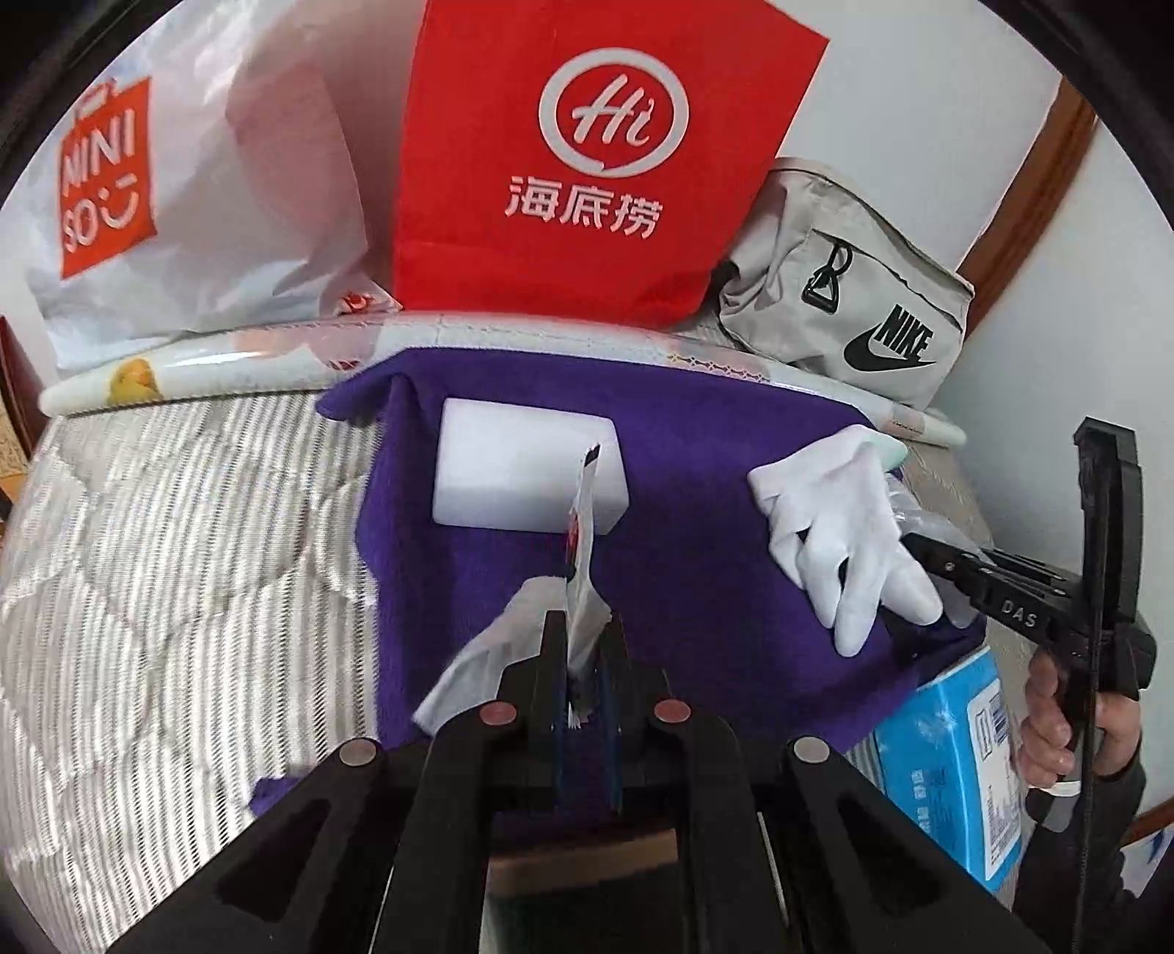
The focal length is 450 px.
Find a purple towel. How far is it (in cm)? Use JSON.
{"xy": [695, 584], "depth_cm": 21.3}
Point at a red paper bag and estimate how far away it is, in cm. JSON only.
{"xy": [585, 160], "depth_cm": 20.0}
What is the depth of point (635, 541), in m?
0.22
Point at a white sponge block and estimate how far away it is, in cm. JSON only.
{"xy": [507, 461], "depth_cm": 18.2}
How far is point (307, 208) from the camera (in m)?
0.17
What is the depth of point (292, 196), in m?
0.15
